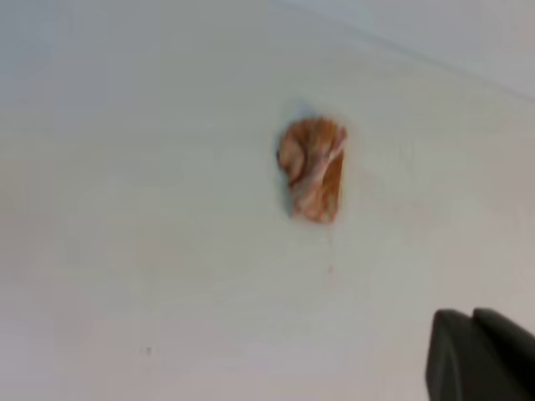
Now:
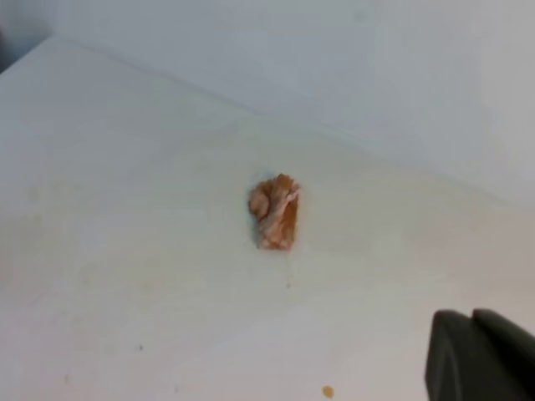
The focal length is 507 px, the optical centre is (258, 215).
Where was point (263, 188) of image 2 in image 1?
[297, 134]
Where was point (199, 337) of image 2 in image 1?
[219, 345]
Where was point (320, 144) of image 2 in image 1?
[379, 50]
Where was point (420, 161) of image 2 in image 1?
[522, 77]
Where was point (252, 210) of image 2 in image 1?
[282, 164]
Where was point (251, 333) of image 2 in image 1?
[281, 340]
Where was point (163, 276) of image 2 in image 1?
[172, 265]
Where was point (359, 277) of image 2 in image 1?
[420, 259]
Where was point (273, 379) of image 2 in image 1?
[308, 398]
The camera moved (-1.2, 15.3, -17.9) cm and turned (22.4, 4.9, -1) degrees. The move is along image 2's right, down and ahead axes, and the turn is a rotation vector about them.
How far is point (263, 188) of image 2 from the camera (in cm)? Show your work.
In image 1: (297, 134)
Lens distortion: small
Without the rotation = (297, 134) rotated by (-22.4, -4.9, 1) degrees = (253, 335)
Parallax in y = 335 - 188 = 147 px
Pixels from centre = 335 - 215 = 120 px
Depth = (focal length * move down - pixels from centre * move ahead) / parallax = (507 * 15.3 - 120 * (-17.9)) / 147 = (7757.1 - (-2148)) / 147 = 9905.1 / 147 = 67.4 cm
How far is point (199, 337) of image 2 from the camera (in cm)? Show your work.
In image 1: (219, 345)
Lens distortion: small
Without the rotation = (219, 345) rotated by (-22.4, -4.9, 1) degrees = (157, 596)
Parallax in y = 596 - 337 = 259 px
Pixels from centre = 596 - 215 = 381 px
Depth = (focal length * move down - pixels from centre * move ahead) / parallax = (507 * 15.3 - 381 * (-17.9)) / 259 = (7757.1 - (-6819.9)) / 259 = 14577 / 259 = 56.3 cm
